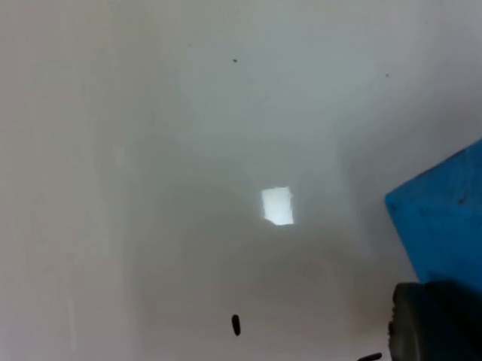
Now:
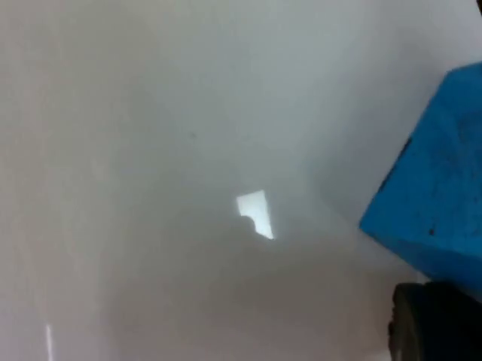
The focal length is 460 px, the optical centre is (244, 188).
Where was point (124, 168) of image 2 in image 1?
[315, 106]
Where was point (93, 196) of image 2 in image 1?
[288, 128]
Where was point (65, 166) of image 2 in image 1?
[270, 99]
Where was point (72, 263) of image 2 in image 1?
[267, 183]
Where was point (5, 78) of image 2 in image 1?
[232, 18]
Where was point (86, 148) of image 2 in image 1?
[288, 85]
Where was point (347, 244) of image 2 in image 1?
out of view
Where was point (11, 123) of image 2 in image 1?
[233, 57]
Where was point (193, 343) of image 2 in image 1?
[355, 266]
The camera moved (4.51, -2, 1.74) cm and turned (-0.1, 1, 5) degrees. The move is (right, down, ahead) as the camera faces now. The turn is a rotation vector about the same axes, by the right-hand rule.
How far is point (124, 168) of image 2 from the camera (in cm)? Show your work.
In image 1: (315, 106)
Lens distortion: small
With the camera's turn undone = (315, 106) rotated by (0.1, -1, -5) degrees = (299, 100)
Disparity in x = 299 − 124 = 175 px
Pixels from centre = 299 − 244 = 55 px
Depth = (focal length × move right − pixels from centre × move ahead) / disparity = (460 × 4.51 − 55 × 1.74) / 175 = (2074.6 − 95.7) / 175 = 1978.9 / 175 = 11.3 cm
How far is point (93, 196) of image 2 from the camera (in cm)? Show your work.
In image 1: (288, 128)
Lens distortion: small
With the camera's turn undone = (288, 128) rotated by (0.1, -1, -5) degrees = (275, 124)
Disparity in x = 275 − 93 = 182 px
Pixels from centre = 275 − 244 = 31 px
Depth = (focal length × move right − pixels from centre × move ahead) / disparity = (460 × 4.51 − 31 × 1.74) / 182 = (2074.6 − 53.94) / 182 = 2020.66 / 182 = 11.1 cm
